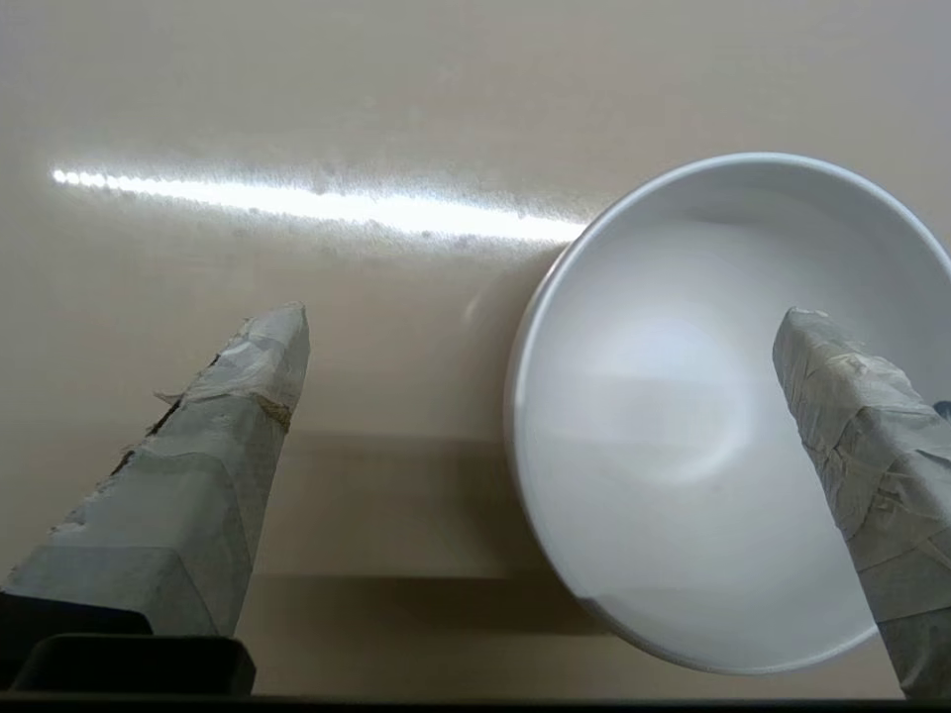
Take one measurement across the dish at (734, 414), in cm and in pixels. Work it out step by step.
Real span ~ 11.3 cm
Edges: (606, 621), (877, 186)
Span in pixels = sqrt((877 - 606)**2 + (621 - 186)**2) = 513 px
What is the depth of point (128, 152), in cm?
17.2
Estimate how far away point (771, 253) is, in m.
0.173
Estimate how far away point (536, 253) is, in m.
0.200
